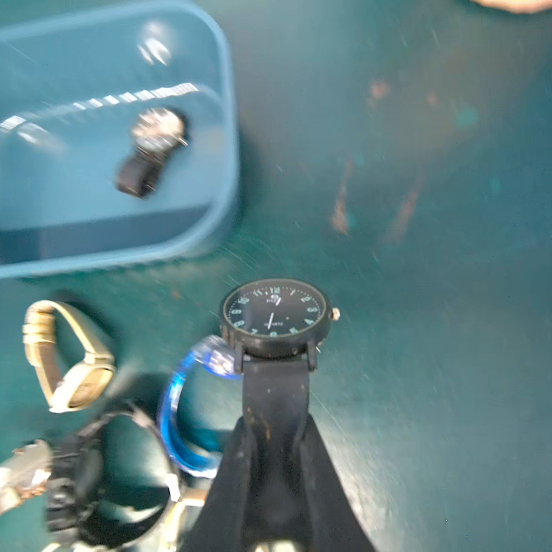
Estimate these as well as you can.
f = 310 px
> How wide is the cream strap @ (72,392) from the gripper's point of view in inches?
2.0in
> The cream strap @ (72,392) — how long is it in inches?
3.2in
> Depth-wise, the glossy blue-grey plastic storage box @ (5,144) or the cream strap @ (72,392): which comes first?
The cream strap
